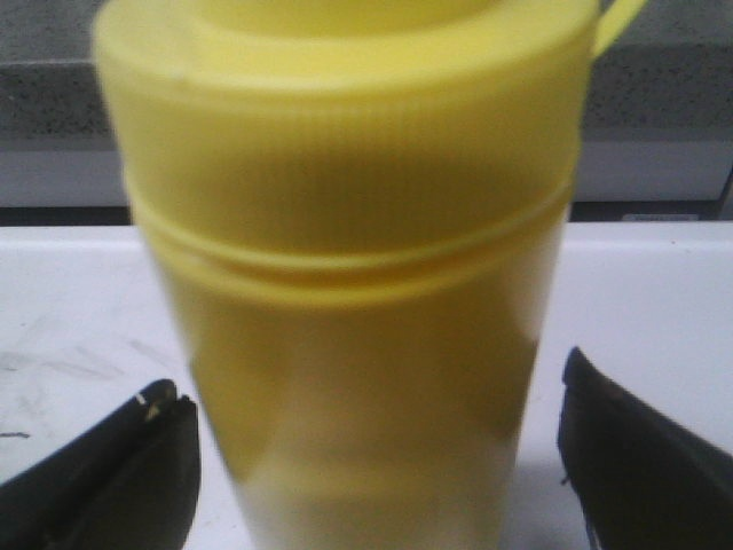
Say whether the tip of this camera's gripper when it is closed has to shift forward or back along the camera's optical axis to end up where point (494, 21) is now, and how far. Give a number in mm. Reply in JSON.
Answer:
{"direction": "forward", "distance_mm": 37}

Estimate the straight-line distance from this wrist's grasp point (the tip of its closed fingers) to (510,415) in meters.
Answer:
0.028

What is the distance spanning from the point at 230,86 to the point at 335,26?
0.044m

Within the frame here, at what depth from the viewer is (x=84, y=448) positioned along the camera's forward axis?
8.5cm

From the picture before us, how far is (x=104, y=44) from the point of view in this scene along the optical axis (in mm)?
217

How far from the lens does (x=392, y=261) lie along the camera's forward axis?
3.70 inches

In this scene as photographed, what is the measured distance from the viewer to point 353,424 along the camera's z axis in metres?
0.093

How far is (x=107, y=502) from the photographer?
0.082 meters

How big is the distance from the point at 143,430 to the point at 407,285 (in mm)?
49

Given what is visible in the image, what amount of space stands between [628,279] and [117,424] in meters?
0.239

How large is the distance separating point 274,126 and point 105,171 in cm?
23.6

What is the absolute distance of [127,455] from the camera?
3.47 inches

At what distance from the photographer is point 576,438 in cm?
10.7

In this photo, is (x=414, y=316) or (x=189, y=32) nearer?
(x=414, y=316)

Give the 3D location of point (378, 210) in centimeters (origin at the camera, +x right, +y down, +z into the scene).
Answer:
(0.3, -0.9, 9.6)

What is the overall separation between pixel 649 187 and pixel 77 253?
30.2cm

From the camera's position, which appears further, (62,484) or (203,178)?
(203,178)

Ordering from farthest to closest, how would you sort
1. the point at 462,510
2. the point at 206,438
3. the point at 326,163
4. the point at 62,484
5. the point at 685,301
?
1. the point at 685,301
2. the point at 206,438
3. the point at 462,510
4. the point at 326,163
5. the point at 62,484

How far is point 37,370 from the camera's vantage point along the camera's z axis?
0.241 m

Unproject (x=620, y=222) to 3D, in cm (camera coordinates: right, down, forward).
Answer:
(13.5, -2.0, 29.8)

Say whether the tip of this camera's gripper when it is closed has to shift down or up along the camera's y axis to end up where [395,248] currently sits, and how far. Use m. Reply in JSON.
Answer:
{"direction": "up", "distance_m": 0.034}

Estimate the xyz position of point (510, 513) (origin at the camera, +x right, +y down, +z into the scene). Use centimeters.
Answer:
(4.7, 8.1, 18.3)

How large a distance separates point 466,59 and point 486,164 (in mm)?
28

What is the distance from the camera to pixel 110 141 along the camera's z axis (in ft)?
0.930

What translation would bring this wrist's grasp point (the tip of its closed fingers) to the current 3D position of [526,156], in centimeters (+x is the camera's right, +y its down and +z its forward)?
(3.4, -5.6, 1.1)

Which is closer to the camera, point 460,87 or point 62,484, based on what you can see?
point 62,484

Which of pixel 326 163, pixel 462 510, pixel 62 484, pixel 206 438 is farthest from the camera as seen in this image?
pixel 206 438
